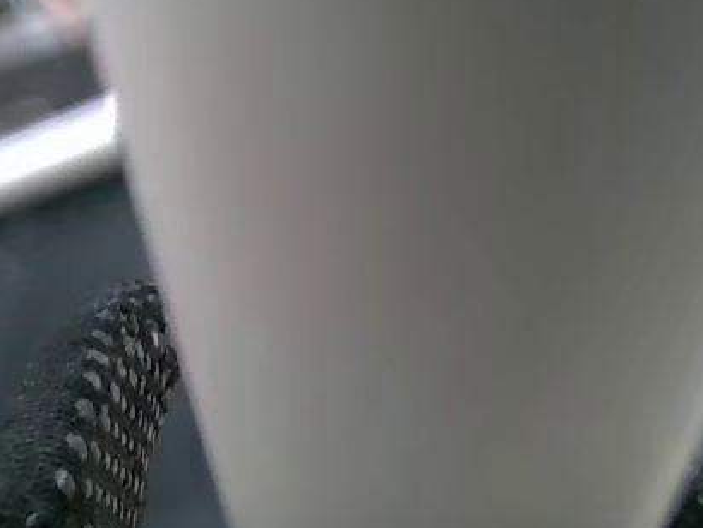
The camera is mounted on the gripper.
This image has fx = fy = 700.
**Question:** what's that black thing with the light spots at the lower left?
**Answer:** looks like a dotted, grippy fingertip

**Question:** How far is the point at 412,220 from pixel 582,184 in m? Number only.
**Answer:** 0.011

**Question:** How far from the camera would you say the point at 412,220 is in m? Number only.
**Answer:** 0.048

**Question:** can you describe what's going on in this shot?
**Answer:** a big, smooth, pale grey shape that narrows toward the bottom fills most of the view, very close to the camera. at the lower left there's something black and textured with light grey dots, against a dark background. a bright whitish bar shows at the upper left, and much of the picture is blurry.

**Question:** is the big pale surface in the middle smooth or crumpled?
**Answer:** smooth

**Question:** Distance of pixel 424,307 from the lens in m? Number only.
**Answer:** 0.050

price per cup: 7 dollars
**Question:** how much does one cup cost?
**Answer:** 7 dollars

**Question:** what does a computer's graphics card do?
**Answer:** it does the calculations needed to draw images and send them to the screen.

